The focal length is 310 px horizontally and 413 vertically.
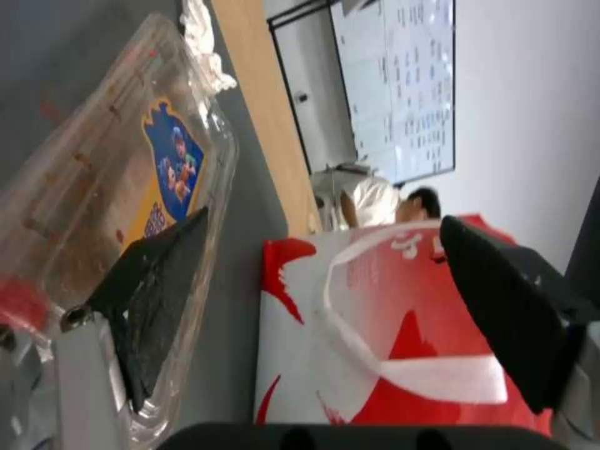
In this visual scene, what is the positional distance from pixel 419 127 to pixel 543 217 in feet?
5.40

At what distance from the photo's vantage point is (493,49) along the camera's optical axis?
2.54 meters

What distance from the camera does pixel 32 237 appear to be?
141mm

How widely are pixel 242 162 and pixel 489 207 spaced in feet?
11.86

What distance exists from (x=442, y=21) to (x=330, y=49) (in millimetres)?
984

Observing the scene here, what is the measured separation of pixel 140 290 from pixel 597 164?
413.2 centimetres

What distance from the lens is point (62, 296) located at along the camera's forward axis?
0.484ft

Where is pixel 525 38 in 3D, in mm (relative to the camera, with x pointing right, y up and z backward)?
(1864, 1142, -2481)

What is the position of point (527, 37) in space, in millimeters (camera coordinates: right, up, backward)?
(1879, 1149, -2479)

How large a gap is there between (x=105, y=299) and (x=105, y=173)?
13.5cm

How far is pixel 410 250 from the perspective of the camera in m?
0.30

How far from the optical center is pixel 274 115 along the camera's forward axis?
588 mm

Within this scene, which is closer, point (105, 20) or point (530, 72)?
point (105, 20)

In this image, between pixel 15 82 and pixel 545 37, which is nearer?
pixel 15 82

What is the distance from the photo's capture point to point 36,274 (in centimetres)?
13.9

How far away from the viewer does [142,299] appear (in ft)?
0.26

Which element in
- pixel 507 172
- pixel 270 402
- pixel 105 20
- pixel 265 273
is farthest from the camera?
pixel 507 172

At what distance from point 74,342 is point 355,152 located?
3.55m

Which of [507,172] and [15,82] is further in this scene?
[507,172]

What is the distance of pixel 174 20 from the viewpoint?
28.8cm

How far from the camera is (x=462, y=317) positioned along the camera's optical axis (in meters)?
0.25

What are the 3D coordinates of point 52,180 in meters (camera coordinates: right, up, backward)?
(-0.127, 0.017, -0.156)

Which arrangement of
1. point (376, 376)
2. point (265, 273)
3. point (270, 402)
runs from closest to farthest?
1. point (376, 376)
2. point (270, 402)
3. point (265, 273)
